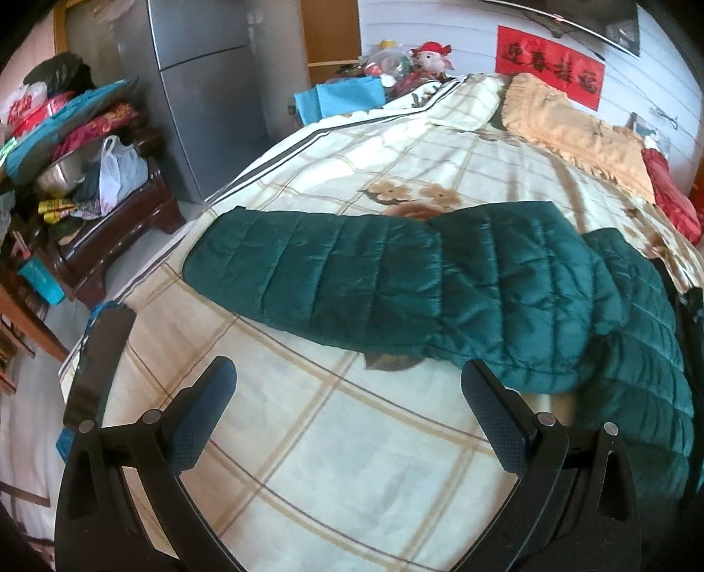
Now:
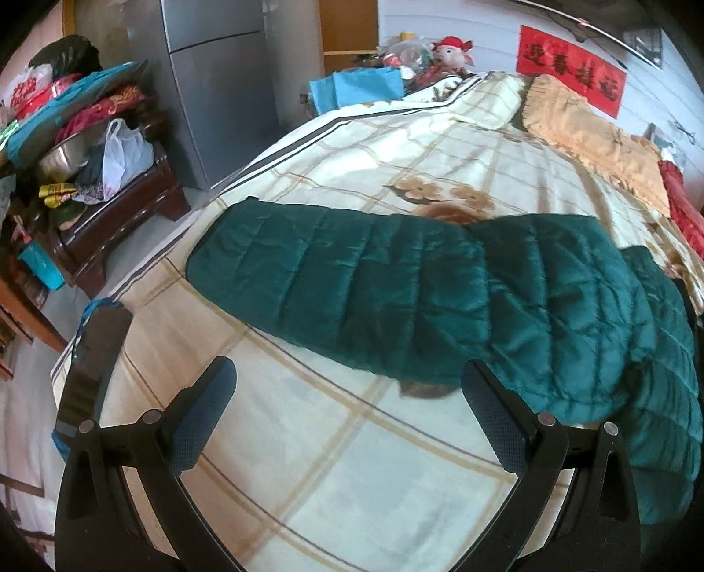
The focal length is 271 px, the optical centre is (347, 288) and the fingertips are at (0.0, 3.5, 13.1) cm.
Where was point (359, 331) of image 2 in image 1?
[326, 312]
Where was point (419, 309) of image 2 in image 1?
[378, 292]
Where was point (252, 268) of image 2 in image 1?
[239, 266]
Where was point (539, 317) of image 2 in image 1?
[490, 293]
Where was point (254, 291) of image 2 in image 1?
[240, 285]
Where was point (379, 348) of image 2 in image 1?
[344, 326]
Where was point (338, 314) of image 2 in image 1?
[310, 300]
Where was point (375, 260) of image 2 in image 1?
[343, 253]
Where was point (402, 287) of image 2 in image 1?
[364, 275]
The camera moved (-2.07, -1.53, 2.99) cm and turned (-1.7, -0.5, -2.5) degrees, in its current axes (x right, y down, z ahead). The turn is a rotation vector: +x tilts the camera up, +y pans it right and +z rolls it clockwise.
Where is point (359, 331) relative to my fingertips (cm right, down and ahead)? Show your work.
In image 1: (326, 312)
Lens distortion: small
Without the rotation = (326, 312) rotated by (1.7, 0.5, 2.5) degrees = (328, 303)
Disparity in x = 328 - 359 = -31 px
Pixels from centre = 328 - 347 = -19 px
Depth = (focal length × move right - pixels from centre × move ahead) / disparity = (271 × (-2.07) - (-19) × 2.99) / (-31) = (-560.97 - (-56.81)) / (-31) = -504.16 / (-31) = 16.3 cm
Right of the camera = (x - centre x) × depth / focal length = (359 - 347) × 16.3 / 271 = 0.7 cm
Down from the camera = (y - centre y) × depth / focal length = (331 - 288) × 16.3 / 271 = 2.6 cm
From the fingertips = (right, down, depth) - fingertips = (0.7, 2.6, 16.3) - (0.0, 3.5, 13.1) = (0.7, -0.9, 3.2) cm
Between the fingers? no
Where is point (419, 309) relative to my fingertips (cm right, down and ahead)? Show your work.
In image 1: (378, 292)
Lens distortion: small
Without the rotation = (378, 292) rotated by (1.7, 0.5, 2.5) degrees = (380, 285)
Disparity in x = 380 - 419 = -39 px
Pixels from centre = 380 - 347 = 33 px
Depth = (focal length × move right - pixels from centre × move ahead) / disparity = (271 × (-2.07) - 33 × 2.99) / (-39) = (-560.97 - 98.67) / (-39) = -659.64 / (-39) = 16.9 cm
Right of the camera = (x - centre x) × depth / focal length = (419 - 347) × 16.9 / 271 = 4.5 cm
Down from the camera = (y - centre y) × depth / focal length = (309 - 288) × 16.9 / 271 = 1.3 cm
From the fingertips = (right, down, depth) - fingertips = (4.5, 1.3, 16.9) - (0.0, 3.5, 13.1) = (4.5, -2.2, 3.8) cm
Between the fingers? no
